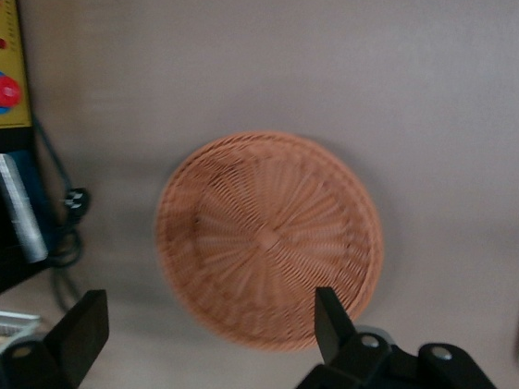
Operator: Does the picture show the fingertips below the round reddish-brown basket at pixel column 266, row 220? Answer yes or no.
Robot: Yes.
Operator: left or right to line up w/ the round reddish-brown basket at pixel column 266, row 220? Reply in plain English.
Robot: To line up with the round reddish-brown basket, the gripper must shift right.
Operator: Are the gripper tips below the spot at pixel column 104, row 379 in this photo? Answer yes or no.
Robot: No.
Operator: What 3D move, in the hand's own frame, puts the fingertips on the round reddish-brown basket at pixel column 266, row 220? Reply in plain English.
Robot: In the end effector's own frame, reaching the round reddish-brown basket at pixel column 266, row 220 takes a move of 24 mm right, 67 mm down and 320 mm forward.
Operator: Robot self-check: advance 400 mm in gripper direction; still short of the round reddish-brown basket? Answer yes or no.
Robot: no
